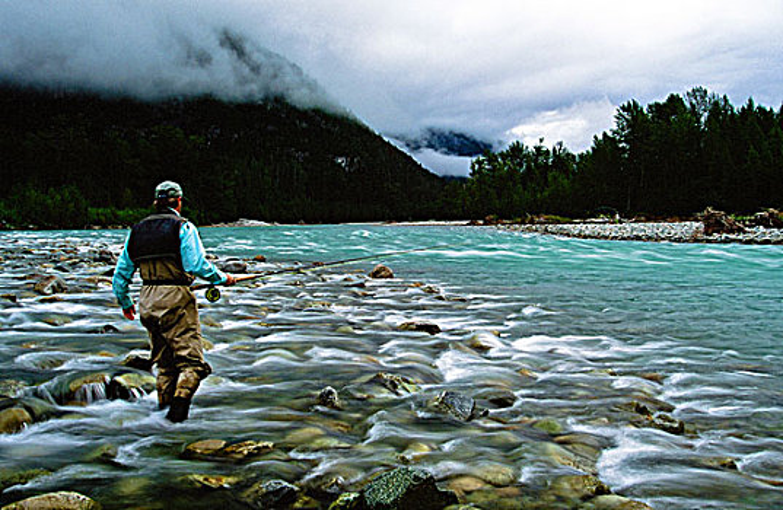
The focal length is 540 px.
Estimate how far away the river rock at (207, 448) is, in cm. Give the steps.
Endpoints: (182, 450), (226, 446)
Actual size ~ 35.5 cm
Size in the image = sqrt((226 - 182)**2 + (450 - 446)**2) = 44 px
Depth = focal length * actual size / size in the image = 540 * 35.5 / 44 = 435.7 cm
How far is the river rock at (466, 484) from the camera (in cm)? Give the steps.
Endpoints: (449, 489), (484, 480)
Actual size ~ 25.7 cm
Size in the image = sqrt((484 - 449)**2 + (489 - 480)**2) = 36 px
Depth = focal length * actual size / size in the image = 540 * 25.7 / 36 = 385.5 cm
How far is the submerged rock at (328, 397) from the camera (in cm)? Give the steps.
Endpoints: (316, 399), (340, 399)
Actual size ~ 24.8 cm
Size in the image = 340 - 316 = 24 px
Depth = focal length * actual size / size in the image = 540 * 24.8 / 24 = 558.0 cm
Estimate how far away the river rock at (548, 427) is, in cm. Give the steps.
Endpoints: (535, 421), (563, 431)
Actual size ~ 28.1 cm
Size in the image = sqrt((563 - 535)**2 + (431 - 421)**2) = 30 px
Depth = focal length * actual size / size in the image = 540 * 28.1 / 30 = 505.8 cm
